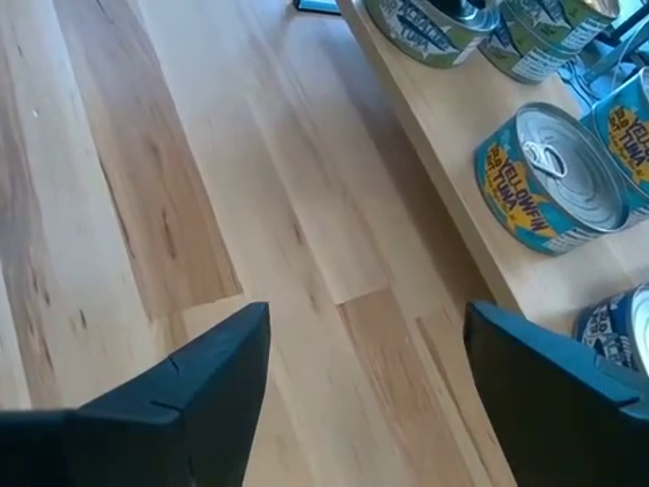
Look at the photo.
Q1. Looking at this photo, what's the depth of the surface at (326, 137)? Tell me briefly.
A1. 27.7 cm, roughly.

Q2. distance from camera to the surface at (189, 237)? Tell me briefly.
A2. Estimated at 20.7 cm.

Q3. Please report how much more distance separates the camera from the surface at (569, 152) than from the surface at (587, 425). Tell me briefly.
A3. 18.7 cm.

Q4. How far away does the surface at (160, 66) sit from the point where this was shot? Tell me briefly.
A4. Close to 24.5 cm.

